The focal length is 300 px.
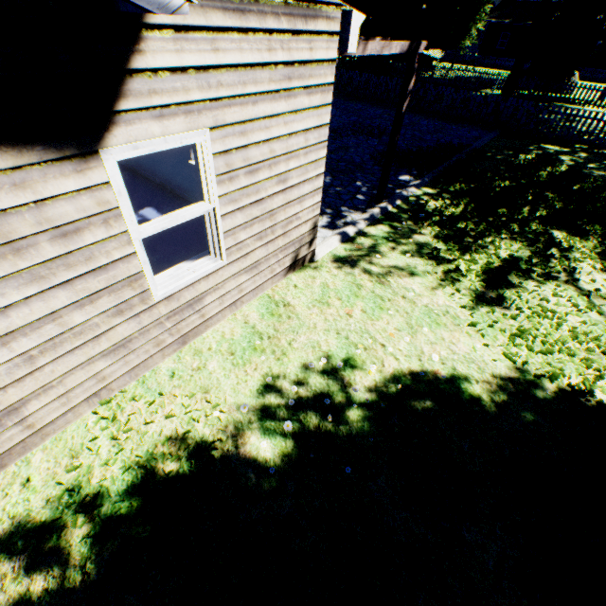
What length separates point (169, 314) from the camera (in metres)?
3.69

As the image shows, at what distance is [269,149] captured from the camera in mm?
3682

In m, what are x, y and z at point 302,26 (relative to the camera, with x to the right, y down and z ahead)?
(-0.01, -2.94, 3.23)

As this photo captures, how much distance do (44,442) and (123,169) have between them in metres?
7.78

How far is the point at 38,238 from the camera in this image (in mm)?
2299

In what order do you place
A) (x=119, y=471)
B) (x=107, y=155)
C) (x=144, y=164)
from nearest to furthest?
(x=107, y=155) < (x=119, y=471) < (x=144, y=164)

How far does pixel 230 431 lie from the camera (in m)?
3.39

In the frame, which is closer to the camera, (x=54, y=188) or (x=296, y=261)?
(x=54, y=188)

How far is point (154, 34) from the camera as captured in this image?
89.1 inches

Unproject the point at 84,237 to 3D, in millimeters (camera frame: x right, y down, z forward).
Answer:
(-1835, -553, 2547)

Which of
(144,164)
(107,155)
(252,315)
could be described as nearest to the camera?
(107,155)

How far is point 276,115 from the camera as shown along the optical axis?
353 centimetres

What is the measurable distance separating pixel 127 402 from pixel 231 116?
3375 millimetres

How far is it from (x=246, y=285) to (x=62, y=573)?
3461 mm

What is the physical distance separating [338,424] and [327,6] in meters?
4.64

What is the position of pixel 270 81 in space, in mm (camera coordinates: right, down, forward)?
(-350, -2366, 3242)

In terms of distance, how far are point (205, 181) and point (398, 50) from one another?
4.61m

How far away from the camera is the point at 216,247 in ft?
12.5

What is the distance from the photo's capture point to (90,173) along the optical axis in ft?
7.76

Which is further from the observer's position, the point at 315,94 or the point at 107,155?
the point at 315,94

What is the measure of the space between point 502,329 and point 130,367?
5.31 metres

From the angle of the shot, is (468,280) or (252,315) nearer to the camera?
(252,315)

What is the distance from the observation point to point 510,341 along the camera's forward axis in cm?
461
